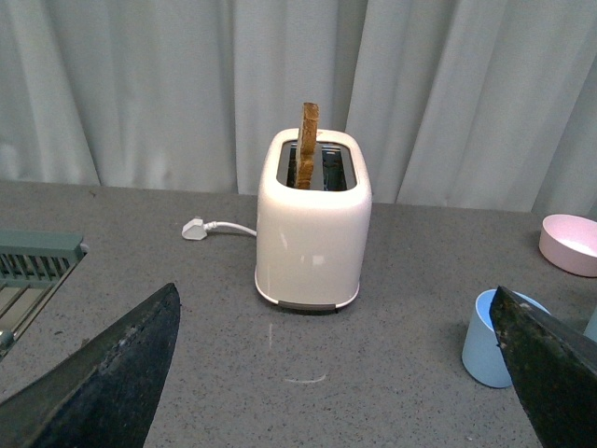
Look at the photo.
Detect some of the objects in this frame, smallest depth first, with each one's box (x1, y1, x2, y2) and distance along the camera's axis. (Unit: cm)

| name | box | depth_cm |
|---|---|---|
| bread slice | [295, 103, 319, 189] | 37.4 |
| light blue cup | [462, 289, 548, 388] | 38.2 |
| white toaster | [255, 129, 372, 310] | 40.5 |
| green dish rack | [0, 230, 85, 360] | 57.1 |
| pink bowl | [539, 215, 597, 277] | 63.0 |

